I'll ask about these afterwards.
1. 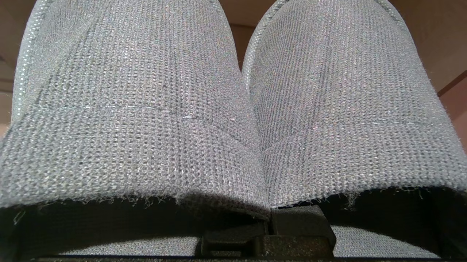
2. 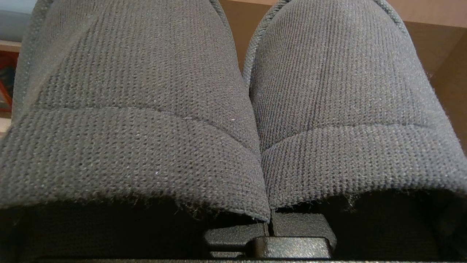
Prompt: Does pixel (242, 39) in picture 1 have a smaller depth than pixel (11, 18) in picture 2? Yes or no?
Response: No

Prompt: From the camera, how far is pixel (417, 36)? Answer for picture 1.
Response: About 27.4 inches

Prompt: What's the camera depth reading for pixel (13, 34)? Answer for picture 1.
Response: About 25.7 inches

